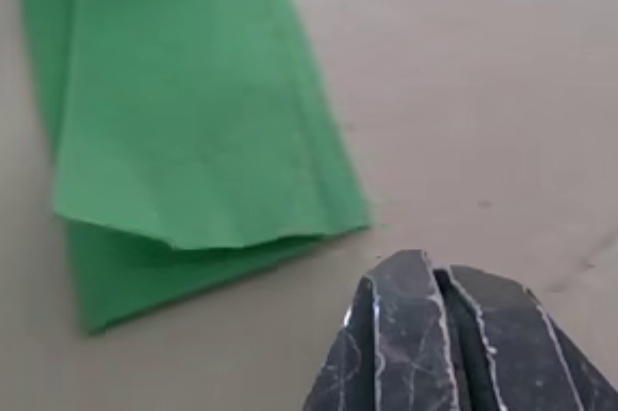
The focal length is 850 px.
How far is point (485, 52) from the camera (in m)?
0.14
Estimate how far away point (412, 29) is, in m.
0.14
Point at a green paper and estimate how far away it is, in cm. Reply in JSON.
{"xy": [201, 158], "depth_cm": 12.7}
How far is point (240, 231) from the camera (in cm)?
11.8
